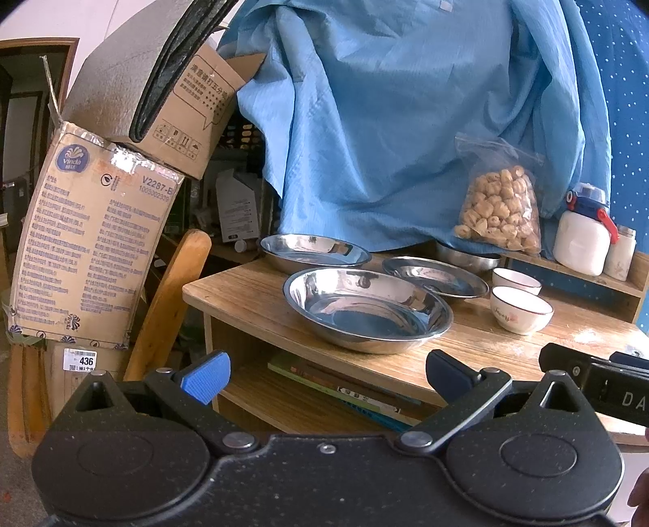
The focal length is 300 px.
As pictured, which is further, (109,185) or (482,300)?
(482,300)

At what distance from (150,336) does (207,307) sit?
0.181m

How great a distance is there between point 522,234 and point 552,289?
0.192 m

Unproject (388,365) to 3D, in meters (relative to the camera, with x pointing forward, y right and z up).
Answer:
(0.236, 0.049, -0.070)

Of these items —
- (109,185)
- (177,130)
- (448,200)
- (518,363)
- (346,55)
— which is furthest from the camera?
(448,200)

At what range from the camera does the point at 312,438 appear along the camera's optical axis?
6.1cm

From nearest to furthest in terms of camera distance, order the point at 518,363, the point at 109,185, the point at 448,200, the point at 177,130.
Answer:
the point at 518,363 < the point at 109,185 < the point at 177,130 < the point at 448,200

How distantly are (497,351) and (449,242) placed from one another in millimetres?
283

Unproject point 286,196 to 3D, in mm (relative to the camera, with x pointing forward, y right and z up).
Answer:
(482, -68, 135)

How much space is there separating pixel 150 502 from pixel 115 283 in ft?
1.358

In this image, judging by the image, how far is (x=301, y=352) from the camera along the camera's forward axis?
9.84 inches

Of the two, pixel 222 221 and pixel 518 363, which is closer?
pixel 518 363

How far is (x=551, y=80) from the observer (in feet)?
1.186

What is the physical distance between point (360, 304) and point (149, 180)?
0.325 metres

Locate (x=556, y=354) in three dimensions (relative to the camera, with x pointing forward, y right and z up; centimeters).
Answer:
(14.2, 14.0, -4.6)

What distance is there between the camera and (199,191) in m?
0.716

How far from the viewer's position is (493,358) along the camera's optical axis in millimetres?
258

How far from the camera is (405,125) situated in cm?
49.8

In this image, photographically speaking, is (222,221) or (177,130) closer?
(177,130)

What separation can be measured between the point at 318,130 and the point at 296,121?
0.057 m

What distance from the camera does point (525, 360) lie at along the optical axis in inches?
10.01

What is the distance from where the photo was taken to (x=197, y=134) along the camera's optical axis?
401mm

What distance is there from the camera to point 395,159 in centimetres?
53.4
